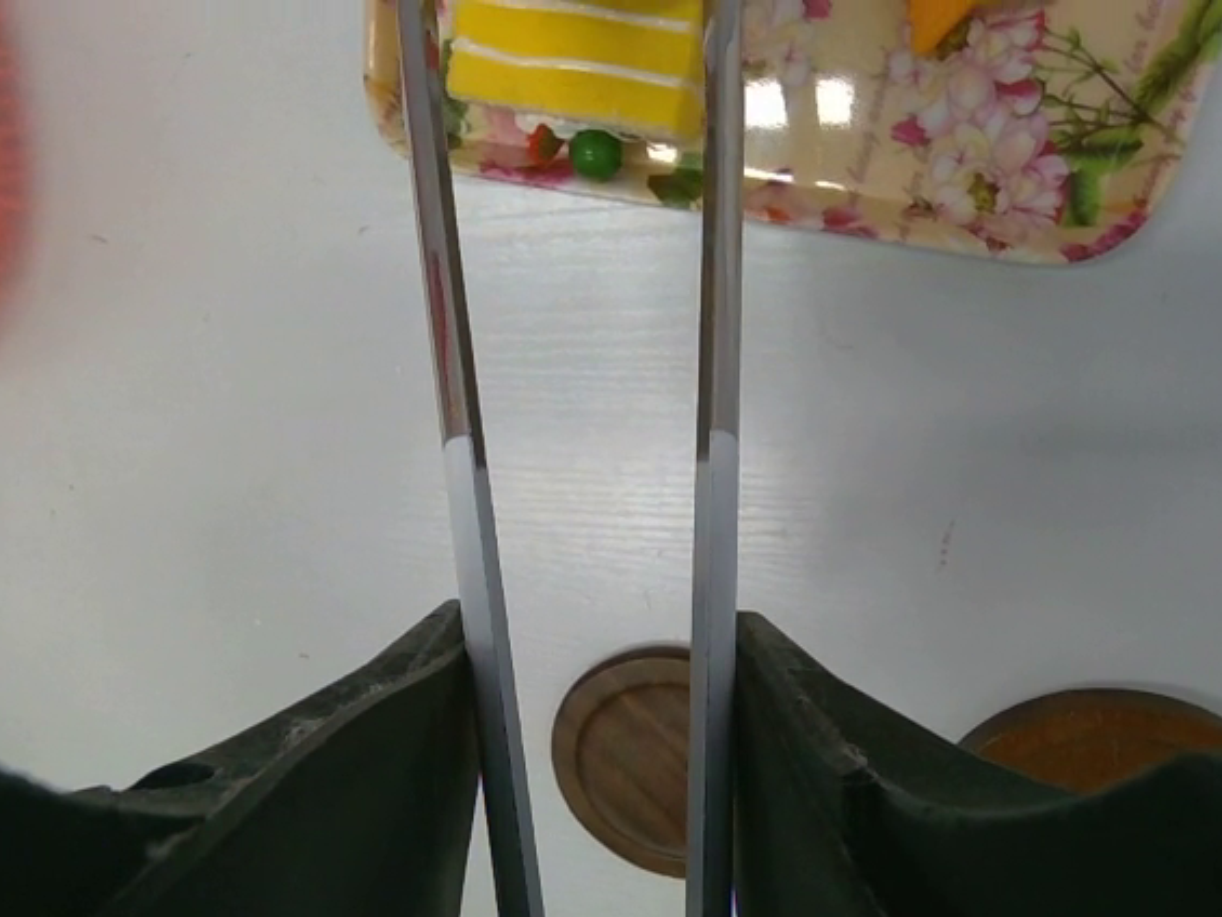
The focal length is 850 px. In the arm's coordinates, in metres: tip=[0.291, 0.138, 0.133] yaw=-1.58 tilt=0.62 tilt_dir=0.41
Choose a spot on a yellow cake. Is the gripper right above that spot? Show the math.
Yellow cake: pixel (613, 65)
Going straight down, the gripper lands at: (719, 455)
Error right in the picture ≈ -0.025 m
Error up in the picture ≈ 0.105 m
Picture right, in the arm's axes = (cos(yaw), sin(yaw)) = (cos(-1.58), sin(-1.58)) = (-0.009, -1.000)
Picture up, in the arm's axes = (-sin(yaw), cos(yaw)) = (1.000, -0.009)
Move = error right × picture right + error up × picture up = -0.025 × (-0.009, -1.000) + 0.105 × (1.000, -0.009) = (0.105, 0.024) m
Target = tip + move = (0.291, 0.138) + (0.105, 0.024) = (0.396, 0.162) m
Length of the move = √(0.105² + 0.024²) = 0.108 m
Lined up (within 0.02 m)? 0.108 ≥ 0.02, so no
